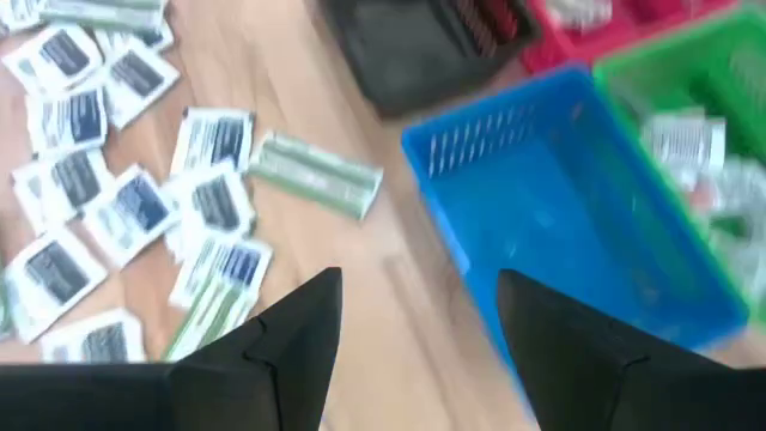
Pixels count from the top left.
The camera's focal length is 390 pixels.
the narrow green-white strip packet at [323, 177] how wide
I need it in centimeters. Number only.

3

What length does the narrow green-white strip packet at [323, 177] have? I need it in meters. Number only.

0.09

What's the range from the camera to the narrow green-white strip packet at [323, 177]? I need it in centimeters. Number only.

26

